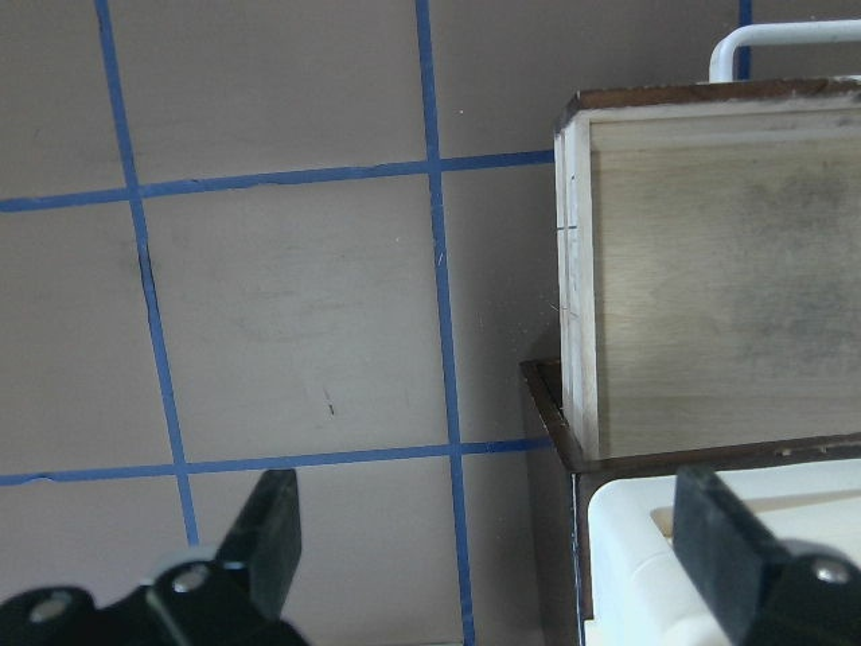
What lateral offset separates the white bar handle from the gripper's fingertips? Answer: 189 mm to the right
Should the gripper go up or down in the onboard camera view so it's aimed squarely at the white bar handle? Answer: up
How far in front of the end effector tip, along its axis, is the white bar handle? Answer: 219 mm
